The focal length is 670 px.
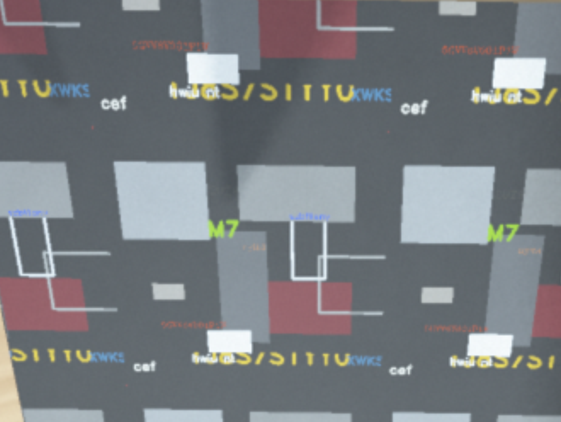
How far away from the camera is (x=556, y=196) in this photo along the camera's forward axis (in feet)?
0.473

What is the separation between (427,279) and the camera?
0.153m

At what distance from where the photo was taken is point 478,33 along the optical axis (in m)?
0.137

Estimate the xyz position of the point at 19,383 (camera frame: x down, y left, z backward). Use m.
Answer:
(0.043, 0.064, -0.171)

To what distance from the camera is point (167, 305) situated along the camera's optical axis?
16.1 centimetres

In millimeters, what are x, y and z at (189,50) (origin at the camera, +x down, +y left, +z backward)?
(-32, 18, -144)

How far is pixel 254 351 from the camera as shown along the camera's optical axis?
162 millimetres

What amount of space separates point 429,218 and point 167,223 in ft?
0.193

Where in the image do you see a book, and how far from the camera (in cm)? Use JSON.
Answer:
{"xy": [354, 320], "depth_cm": 15.7}

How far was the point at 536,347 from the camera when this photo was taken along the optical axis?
0.155 meters

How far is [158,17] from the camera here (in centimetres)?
14.3

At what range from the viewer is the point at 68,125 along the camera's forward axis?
0.495 feet
